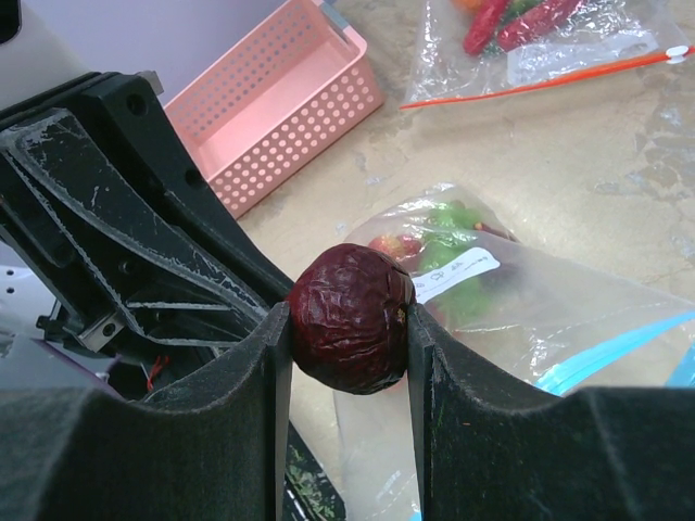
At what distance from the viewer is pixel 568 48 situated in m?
0.438

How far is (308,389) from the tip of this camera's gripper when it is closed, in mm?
315

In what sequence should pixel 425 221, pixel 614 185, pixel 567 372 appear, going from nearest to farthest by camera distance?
pixel 567 372, pixel 425 221, pixel 614 185

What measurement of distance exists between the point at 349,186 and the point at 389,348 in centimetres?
41.5

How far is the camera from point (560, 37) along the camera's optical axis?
450mm

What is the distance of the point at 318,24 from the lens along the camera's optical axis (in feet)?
2.001

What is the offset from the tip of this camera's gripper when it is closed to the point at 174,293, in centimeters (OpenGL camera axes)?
(-7.3, 0.5, -2.5)

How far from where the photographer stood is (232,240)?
16.8 cm

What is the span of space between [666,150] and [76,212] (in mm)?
449

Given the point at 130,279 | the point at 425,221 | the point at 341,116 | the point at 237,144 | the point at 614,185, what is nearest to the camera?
the point at 130,279

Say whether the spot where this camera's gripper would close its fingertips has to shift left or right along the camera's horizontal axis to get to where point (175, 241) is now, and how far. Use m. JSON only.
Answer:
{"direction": "left", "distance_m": 0.065}

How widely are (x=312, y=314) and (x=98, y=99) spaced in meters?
0.104

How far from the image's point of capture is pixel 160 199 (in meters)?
0.161

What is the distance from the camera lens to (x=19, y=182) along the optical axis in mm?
136

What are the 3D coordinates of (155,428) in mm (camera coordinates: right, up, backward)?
(-21, -17, -45)

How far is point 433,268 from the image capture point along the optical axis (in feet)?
1.054

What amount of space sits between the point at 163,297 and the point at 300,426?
295mm

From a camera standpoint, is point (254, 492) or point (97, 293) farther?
point (97, 293)

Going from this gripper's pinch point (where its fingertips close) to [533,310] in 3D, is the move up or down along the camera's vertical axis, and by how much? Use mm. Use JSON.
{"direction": "down", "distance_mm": 24}

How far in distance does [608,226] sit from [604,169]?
59 mm

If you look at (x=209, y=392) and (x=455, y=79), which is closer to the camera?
(x=209, y=392)

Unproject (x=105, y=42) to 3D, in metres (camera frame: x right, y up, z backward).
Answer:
(-0.342, 0.307, -0.579)

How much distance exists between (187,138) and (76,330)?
1.813ft

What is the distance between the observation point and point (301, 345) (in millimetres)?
128

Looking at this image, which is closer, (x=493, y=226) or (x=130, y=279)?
(x=130, y=279)

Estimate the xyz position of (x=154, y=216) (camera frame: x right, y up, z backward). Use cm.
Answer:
(-7.3, 1.8, -15.4)

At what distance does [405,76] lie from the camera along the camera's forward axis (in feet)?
1.816
